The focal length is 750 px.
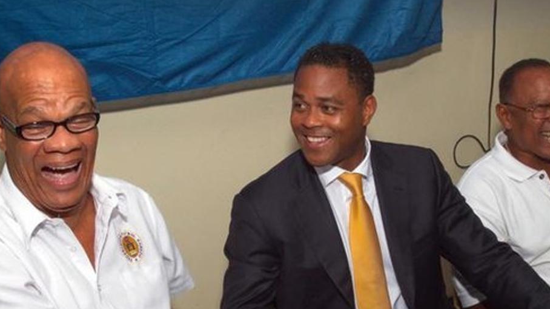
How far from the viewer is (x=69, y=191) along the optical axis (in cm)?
164

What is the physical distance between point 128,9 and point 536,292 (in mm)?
1412

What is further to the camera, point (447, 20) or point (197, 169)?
point (447, 20)

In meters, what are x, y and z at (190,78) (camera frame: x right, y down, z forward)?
(-0.27, -0.25, 2.43)

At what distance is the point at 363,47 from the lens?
9.04 feet

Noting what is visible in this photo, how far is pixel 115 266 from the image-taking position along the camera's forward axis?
5.63 ft

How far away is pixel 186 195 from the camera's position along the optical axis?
2.68 metres

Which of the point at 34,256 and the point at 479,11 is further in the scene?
the point at 479,11

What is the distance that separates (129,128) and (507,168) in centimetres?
122

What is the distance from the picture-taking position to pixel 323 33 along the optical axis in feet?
8.71

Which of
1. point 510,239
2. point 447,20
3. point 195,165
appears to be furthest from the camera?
point 447,20

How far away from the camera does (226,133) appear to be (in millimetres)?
2714

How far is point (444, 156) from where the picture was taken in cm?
333

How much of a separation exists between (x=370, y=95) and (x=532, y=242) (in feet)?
2.22

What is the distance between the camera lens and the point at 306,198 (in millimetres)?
2017

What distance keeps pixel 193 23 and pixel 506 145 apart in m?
1.09

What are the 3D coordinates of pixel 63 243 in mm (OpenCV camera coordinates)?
(-462, 195, 1652)

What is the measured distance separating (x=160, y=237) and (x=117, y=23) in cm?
71

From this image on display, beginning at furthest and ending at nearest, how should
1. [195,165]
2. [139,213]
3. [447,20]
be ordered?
1. [447,20]
2. [195,165]
3. [139,213]

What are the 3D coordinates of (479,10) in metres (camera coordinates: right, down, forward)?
(0.89, -0.63, 3.25)

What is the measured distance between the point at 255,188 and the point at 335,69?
39 centimetres

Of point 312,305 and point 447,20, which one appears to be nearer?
point 312,305

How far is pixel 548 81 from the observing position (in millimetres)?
2347
